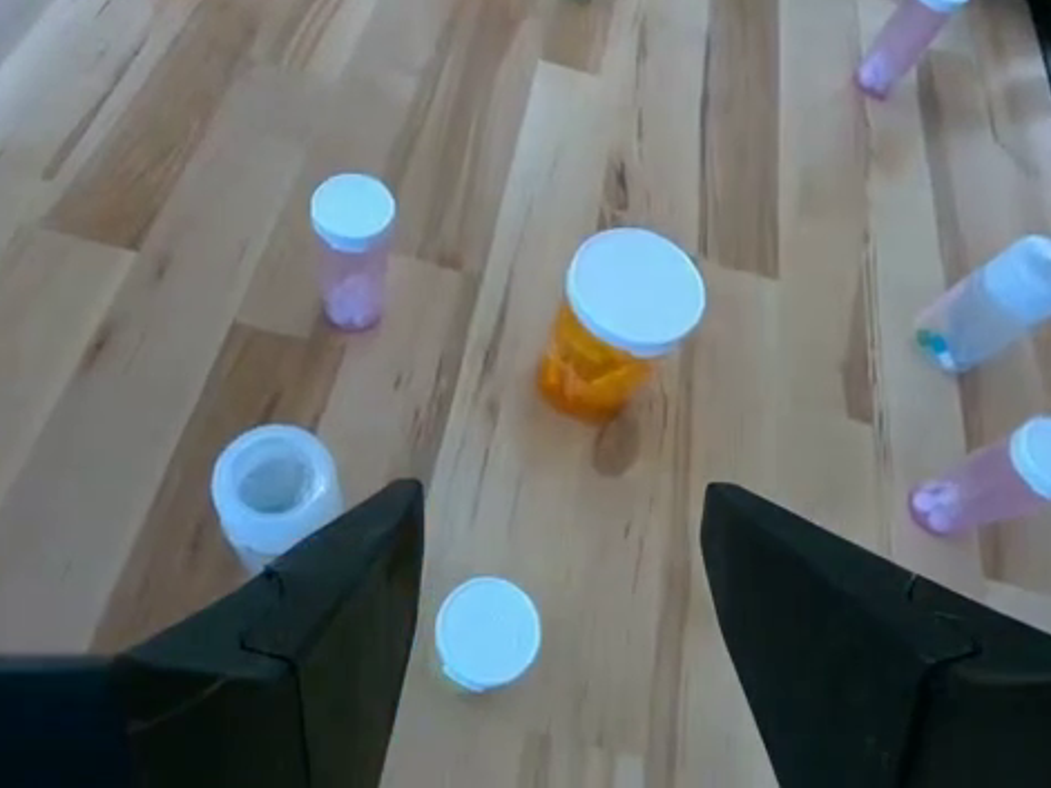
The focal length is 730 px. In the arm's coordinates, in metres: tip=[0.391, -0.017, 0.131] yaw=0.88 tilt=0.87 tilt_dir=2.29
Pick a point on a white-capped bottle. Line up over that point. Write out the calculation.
White-capped bottle: pixel (487, 632)
Going straight down, the gripper lands at: (494, 625)
Error right in the picture ≈ -0.001 m
Error up in the picture ≈ -0.002 m
Picture right, in the arm's axes = (cos(yaw), sin(yaw)) = (cos(0.88), sin(0.88)) = (0.637, 0.771)
Picture up, in the arm's axes = (-sin(yaw), cos(yaw)) = (-0.771, 0.637)
Move = error right × picture right + error up × picture up = -0.001 × (0.637, 0.771) + (-0.002) × (-0.771, 0.637) = (0.001, -0.002) m
Target = tip + move = (0.391, -0.017) + (0.001, -0.002) = (0.392, -0.019) m
Length of the move = √(0.001² + (-0.002)²) = 0.002 m
Already lined up (within 0.02 m)? 0.002 < 0.02, so yes
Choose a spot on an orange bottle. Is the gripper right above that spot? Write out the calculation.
Orange bottle: pixel (623, 320)
Going straight down, the gripper lands at: (494, 625)
Error right in the picture ≈ 0.039 m
Error up in the picture ≈ 0.092 m
Picture right, in the arm's axes = (cos(yaw), sin(yaw)) = (cos(0.88), sin(0.88)) = (0.637, 0.771)
Picture up, in the arm's axes = (-sin(yaw), cos(yaw)) = (-0.771, 0.637)
Move = error right × picture right + error up × picture up = 0.039 × (0.637, 0.771) + 0.092 × (-0.771, 0.637) = (-0.046, 0.089) m
Target = tip + move = (0.391, -0.017) + (-0.046, 0.089) = (0.345, 0.072) m
Length of the move = √((-0.046)² + 0.089²) = 0.100 m
Lined up (within 0.02 m)? 0.100 ≥ 0.02, so no
